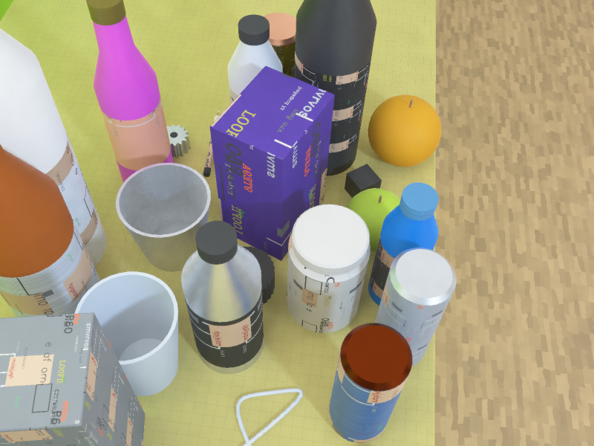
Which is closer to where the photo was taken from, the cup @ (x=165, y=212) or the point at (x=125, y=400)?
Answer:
The point at (x=125, y=400).
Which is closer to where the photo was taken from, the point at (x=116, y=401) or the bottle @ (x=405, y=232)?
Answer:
The point at (x=116, y=401).
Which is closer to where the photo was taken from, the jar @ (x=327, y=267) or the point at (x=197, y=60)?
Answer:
The jar @ (x=327, y=267).
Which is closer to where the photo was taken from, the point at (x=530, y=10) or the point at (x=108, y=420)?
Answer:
The point at (x=108, y=420).
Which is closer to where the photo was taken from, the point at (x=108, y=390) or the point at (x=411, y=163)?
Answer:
The point at (x=108, y=390).
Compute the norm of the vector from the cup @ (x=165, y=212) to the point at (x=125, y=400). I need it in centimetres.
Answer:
23 cm.
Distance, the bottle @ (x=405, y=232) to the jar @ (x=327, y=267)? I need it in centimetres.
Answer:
7 cm.
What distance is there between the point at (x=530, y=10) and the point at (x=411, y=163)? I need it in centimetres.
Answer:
149 cm.
